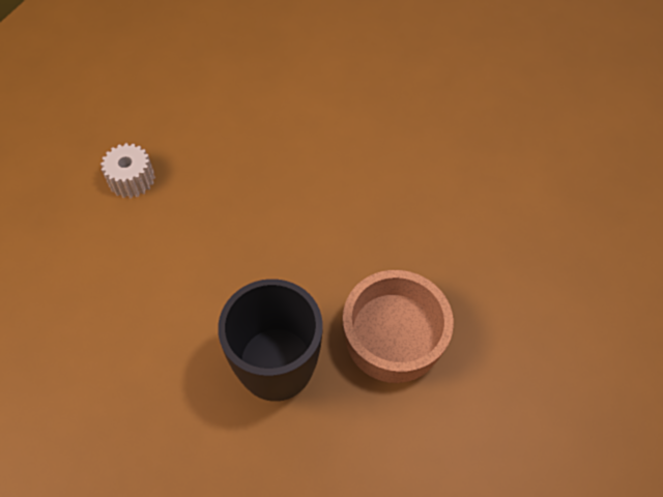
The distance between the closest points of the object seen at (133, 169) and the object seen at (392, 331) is 6.0 in.
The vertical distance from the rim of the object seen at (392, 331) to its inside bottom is 0.7 in.
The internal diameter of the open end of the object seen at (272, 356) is 1.7 in.
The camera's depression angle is 60°.
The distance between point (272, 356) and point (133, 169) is 5.8 in.
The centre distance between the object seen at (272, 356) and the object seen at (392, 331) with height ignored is 2.7 in.
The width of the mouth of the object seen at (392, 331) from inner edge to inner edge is 2.0 in.
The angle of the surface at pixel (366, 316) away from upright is 90°.
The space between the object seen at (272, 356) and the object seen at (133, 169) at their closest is 4.7 in.
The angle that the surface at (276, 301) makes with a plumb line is 3°.
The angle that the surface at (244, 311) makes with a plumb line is 3°.
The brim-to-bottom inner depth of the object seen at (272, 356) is 1.9 in.
